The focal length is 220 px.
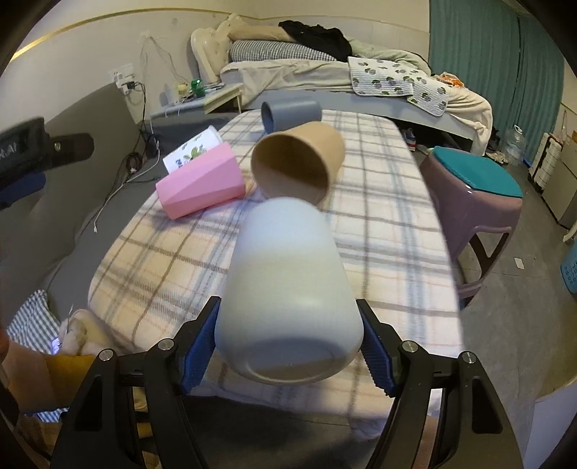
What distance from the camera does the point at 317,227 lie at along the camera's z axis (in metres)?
0.123

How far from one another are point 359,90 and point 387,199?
1253mm

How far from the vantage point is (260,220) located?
128 mm

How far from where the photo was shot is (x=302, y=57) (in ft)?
3.651

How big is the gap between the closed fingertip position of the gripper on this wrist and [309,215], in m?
0.054

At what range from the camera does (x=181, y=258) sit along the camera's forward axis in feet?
0.672

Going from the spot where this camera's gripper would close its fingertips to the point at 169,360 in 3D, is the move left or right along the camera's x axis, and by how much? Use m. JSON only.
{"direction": "left", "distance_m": 0.044}

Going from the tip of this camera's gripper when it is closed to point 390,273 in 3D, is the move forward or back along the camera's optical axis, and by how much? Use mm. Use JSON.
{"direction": "forward", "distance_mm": 50}

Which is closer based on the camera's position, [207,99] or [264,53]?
[207,99]

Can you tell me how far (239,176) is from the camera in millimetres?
225

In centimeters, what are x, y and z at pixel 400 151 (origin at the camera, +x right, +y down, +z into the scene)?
(19.6, -15.8, 32.9)

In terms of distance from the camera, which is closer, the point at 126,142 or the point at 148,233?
the point at 148,233

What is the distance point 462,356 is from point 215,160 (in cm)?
25.2

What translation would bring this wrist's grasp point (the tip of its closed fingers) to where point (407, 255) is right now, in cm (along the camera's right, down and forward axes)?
(11.2, -2.4, 6.1)

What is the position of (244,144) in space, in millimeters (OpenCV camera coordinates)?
(-78, -177, 369)

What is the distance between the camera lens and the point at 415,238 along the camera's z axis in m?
0.203

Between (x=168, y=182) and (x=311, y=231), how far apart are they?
18.0cm

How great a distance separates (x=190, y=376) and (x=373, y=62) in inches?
65.08

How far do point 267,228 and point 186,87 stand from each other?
1.488 m

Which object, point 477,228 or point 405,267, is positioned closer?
point 405,267

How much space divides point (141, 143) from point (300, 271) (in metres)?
1.056

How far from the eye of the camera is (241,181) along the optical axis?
0.229 meters

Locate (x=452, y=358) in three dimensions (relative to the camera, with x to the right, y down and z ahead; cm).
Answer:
(6.8, 4.8, 6.4)

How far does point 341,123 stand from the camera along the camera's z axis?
1.369ft

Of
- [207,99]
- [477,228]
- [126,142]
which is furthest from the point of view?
[207,99]

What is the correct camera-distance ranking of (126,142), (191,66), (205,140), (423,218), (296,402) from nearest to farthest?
(296,402) → (423,218) → (205,140) → (126,142) → (191,66)

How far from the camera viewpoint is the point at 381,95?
3.476ft
